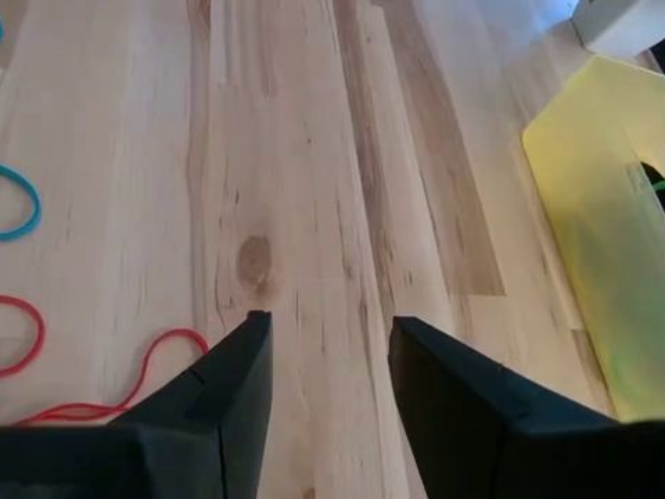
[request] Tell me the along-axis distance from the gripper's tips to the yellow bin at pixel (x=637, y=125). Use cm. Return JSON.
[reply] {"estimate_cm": 26.2}
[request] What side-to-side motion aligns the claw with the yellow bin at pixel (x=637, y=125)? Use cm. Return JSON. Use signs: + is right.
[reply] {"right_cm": 25.5}
